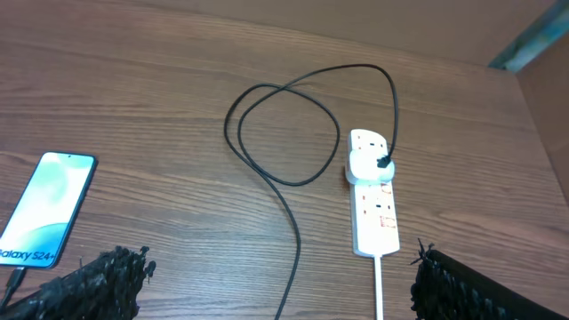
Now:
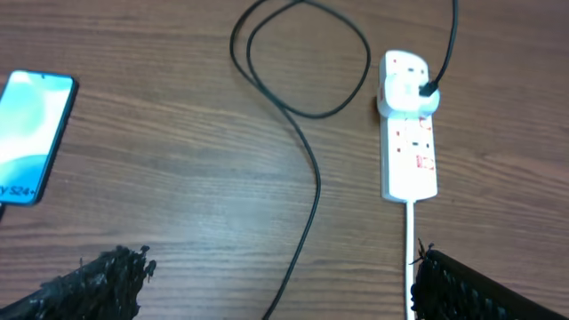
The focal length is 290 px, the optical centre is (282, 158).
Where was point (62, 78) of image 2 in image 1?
[85, 157]
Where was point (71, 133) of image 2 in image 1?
[88, 203]
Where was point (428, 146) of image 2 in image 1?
[389, 207]
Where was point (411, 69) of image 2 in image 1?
[372, 144]
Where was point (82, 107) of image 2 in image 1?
[99, 180]
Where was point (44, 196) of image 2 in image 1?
[61, 260]
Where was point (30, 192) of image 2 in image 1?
[50, 256]
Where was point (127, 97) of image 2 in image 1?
[137, 171]
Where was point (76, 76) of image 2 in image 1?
[96, 155]
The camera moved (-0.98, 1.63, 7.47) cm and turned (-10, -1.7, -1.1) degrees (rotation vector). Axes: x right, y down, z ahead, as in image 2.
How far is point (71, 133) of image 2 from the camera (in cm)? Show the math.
In image 1: (88, 203)
Lens distortion: small
With the camera's turn undone = (88, 203) rotated by (10, 1.7, 1.1) degrees = (102, 148)
Disparity in x = 102 - 71 = 31 px
Pixels from centre = 102 - 282 = -180 px
Depth = (focal length * move right - pixels from centre * move ahead) / disparity = (290 * (-0.98) - (-180) * 7.47) / 31 = (-284.2 - (-1344.6)) / 31 = 1060.4 / 31 = 34.2 cm
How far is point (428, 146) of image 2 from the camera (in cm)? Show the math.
In image 1: (389, 207)
Lens distortion: small
With the camera's turn undone = (389, 207) rotated by (10, 1.7, 1.1) degrees = (397, 158)
Disparity in x = 397 - 428 = -31 px
Pixels from centre = 397 - 282 = 115 px
Depth = (focal length * move right - pixels from centre * move ahead) / disparity = (290 * (-0.98) - 115 * 7.47) / (-31) = (-284.2 - 859.05) / (-31) = -1143.25 / (-31) = 36.9 cm
